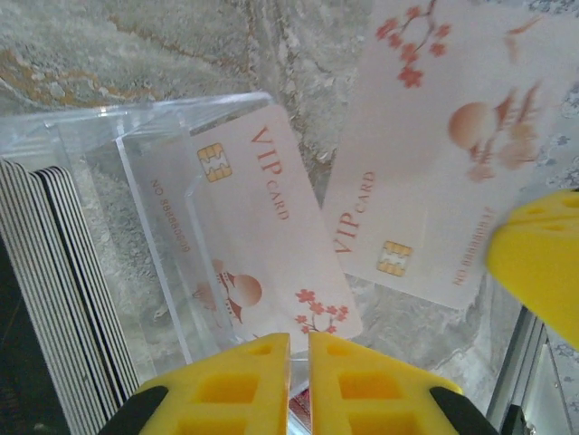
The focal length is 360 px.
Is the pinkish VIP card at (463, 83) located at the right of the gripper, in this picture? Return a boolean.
True
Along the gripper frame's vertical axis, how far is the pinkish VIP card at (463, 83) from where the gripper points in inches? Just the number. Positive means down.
-2.5
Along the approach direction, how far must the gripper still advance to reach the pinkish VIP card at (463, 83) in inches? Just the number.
1.3
